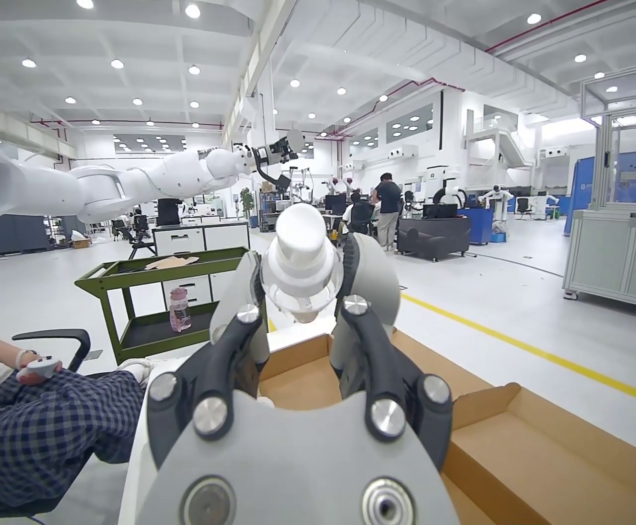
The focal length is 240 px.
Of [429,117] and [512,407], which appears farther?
[429,117]

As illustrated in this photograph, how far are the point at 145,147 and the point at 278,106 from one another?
3770mm

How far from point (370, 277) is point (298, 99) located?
6184 millimetres

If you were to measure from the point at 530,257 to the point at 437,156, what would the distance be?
2857 mm

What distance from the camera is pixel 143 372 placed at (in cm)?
68.7

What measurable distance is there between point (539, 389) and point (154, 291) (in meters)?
3.504

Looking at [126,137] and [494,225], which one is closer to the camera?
[494,225]

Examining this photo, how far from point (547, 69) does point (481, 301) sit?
4.176m

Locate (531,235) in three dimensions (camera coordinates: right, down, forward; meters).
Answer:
(4.160, -0.315, 4.159)

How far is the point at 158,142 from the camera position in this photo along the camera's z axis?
624.5cm

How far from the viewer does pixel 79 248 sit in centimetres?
523.6

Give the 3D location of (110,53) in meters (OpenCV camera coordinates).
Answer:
(-3.248, -3.240, 3.525)

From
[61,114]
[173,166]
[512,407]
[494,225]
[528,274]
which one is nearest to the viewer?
[512,407]

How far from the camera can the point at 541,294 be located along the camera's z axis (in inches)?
80.00

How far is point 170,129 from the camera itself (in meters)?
6.242

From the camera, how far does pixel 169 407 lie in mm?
62

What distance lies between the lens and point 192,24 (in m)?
2.962

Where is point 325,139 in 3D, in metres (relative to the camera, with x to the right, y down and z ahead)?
(0.378, -2.770, 5.795)

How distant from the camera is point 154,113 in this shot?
19.592 feet

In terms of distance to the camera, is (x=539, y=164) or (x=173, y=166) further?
(x=539, y=164)

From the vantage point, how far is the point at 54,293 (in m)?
2.759

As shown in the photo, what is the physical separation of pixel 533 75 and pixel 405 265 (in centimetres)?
384.6

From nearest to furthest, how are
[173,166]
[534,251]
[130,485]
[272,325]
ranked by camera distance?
[130,485] → [173,166] → [272,325] → [534,251]
